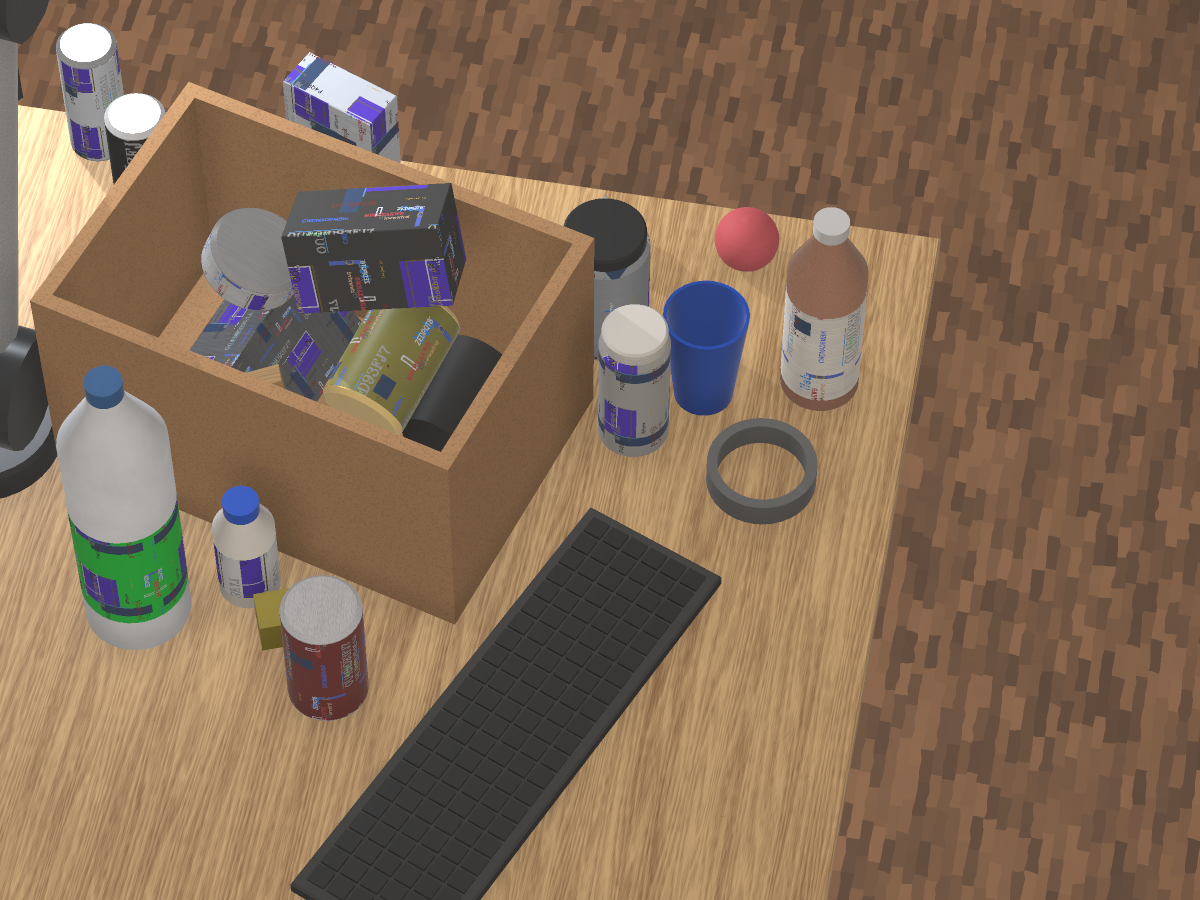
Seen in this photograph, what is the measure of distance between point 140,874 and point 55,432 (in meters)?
0.417

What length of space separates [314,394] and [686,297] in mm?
326

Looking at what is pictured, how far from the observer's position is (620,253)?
135.08 inches

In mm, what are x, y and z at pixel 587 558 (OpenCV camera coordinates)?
(-10, 90, 3401)

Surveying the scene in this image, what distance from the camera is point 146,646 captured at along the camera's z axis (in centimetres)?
336.0

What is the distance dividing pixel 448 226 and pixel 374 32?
67.91 inches

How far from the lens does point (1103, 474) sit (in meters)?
4.624

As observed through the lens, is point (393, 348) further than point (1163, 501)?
No

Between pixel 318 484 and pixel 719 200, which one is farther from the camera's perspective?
pixel 719 200

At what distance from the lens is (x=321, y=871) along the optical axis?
3.221m

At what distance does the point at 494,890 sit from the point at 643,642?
254 mm

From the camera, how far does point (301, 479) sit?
3314 mm

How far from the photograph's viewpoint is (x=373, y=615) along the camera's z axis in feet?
11.100

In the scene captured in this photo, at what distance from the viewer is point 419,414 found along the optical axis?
3421 millimetres

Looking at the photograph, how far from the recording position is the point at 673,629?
3.360 metres

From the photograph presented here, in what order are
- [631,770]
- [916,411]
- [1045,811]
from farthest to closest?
[916,411] → [1045,811] → [631,770]

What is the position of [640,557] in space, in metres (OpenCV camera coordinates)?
(0.034, 0.090, 3.401)

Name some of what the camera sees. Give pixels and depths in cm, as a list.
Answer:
- can (248, 259): 339.3 cm
